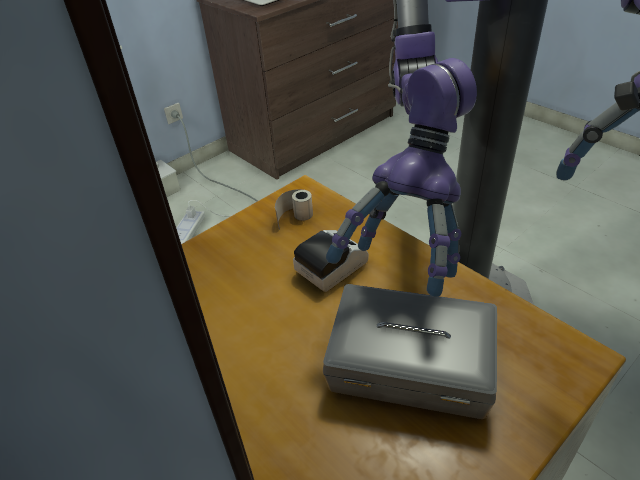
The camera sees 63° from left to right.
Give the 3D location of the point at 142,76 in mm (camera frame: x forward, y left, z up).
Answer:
(2357, 797, 734)

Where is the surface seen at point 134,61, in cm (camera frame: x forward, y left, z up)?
(230.1, 81.3, 78.2)

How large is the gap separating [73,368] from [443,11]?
322.3 cm

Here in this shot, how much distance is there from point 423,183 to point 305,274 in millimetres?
325

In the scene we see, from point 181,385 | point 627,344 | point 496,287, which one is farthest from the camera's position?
point 627,344

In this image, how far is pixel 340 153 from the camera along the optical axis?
9.122 ft

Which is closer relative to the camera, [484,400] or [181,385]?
[181,385]

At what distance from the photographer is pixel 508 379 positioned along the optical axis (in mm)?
822

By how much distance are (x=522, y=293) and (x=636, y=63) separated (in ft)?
4.41

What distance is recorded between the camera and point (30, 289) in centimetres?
21.2

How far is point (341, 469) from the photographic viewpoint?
73.0cm

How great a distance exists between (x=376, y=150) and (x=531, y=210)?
855 mm

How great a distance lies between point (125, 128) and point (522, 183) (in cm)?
251.1

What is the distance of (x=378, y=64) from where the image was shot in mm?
2728

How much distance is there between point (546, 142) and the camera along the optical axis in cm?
274.1

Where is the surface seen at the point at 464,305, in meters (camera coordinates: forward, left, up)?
(0.827, -0.228, -0.103)

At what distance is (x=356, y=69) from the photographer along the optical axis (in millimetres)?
2631

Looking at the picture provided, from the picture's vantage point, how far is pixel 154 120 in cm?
249.7

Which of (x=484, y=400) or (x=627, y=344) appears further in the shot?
(x=627, y=344)

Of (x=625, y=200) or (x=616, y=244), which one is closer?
(x=616, y=244)

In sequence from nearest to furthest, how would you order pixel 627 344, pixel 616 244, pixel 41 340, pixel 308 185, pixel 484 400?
pixel 41 340
pixel 484 400
pixel 308 185
pixel 627 344
pixel 616 244

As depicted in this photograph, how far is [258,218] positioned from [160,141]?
1.60 meters

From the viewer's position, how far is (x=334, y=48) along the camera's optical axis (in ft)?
8.08
